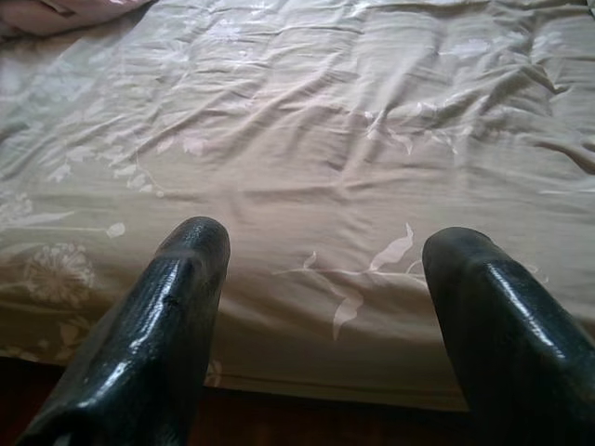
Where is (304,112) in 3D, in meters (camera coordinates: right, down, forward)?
(0.008, -0.154, 0.525)

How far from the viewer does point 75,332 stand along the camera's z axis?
1.558 feet

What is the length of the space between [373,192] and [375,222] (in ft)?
0.140

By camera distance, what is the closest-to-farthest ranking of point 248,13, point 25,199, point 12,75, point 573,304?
point 573,304, point 25,199, point 12,75, point 248,13

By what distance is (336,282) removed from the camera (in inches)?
14.93

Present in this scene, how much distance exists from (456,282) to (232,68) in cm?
60.7

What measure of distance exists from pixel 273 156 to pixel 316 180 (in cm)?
6.9

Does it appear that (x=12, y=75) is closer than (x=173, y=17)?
Yes

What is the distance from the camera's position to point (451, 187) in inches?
16.94

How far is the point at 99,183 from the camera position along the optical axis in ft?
1.552

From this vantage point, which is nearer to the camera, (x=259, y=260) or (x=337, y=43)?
(x=259, y=260)

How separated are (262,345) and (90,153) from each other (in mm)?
349

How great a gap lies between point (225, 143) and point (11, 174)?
288mm

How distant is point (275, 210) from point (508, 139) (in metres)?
0.309

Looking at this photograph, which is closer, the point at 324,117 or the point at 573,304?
the point at 573,304

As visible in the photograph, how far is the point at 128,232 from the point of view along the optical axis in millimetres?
426

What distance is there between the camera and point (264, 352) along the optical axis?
0.422m

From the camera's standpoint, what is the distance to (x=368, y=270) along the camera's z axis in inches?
14.91

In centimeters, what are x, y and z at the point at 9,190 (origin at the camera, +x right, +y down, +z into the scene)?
(-37.3, -4.0, 47.6)

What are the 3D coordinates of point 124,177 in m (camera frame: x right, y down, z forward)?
(-0.224, -0.057, 0.476)

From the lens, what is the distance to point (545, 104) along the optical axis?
1.674ft

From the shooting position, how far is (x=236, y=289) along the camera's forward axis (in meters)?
0.389

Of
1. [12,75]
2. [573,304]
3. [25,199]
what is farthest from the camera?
[12,75]
